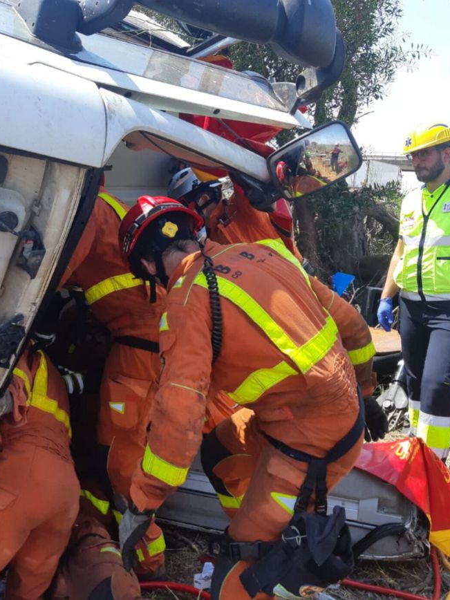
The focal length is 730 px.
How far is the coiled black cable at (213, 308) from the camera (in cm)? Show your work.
Edges: (206, 254), (217, 359)
Real size ~ 35.2 cm
Apparent size = sqrt((217 - 206)**2 + (359 - 254)**2) = 106 px
Distance from the camera = focal length * real size / apparent size = 730 * 35.2 / 106 = 242.4 cm
